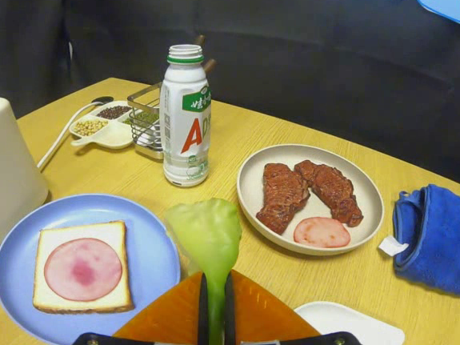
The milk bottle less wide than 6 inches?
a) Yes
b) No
a
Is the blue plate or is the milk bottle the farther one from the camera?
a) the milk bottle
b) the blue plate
a
